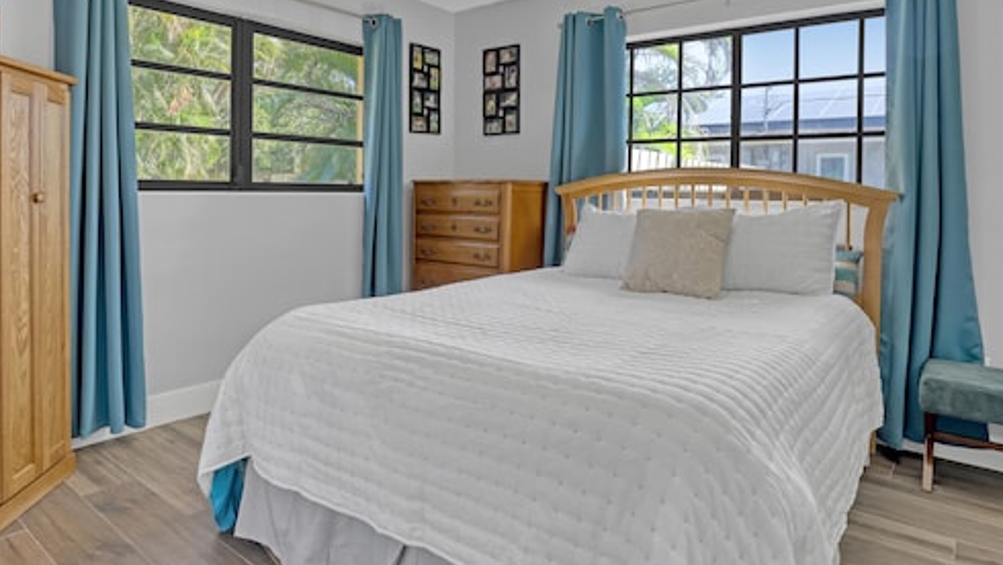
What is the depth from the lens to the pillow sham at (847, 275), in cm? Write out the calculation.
Edge pixels: (849, 247), (844, 296)
Actual size parallel to the image plane ≈ 21.1 cm
Size in the image = √((849 − 844)² + (296 − 247)²) = 49 px
Focal length ≈ 650 px
Distance from the camera = focal length × actual size ÷ size in the image = 650 × 21.1 ÷ 49 = 279.9 cm
